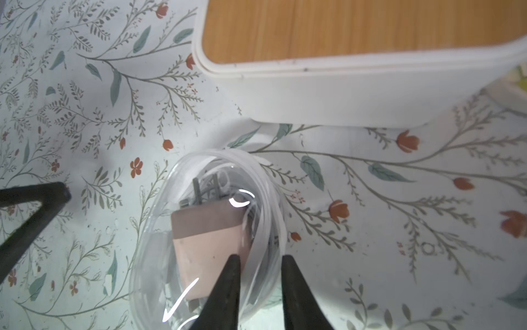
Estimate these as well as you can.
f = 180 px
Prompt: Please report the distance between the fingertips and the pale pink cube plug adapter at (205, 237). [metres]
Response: 0.033

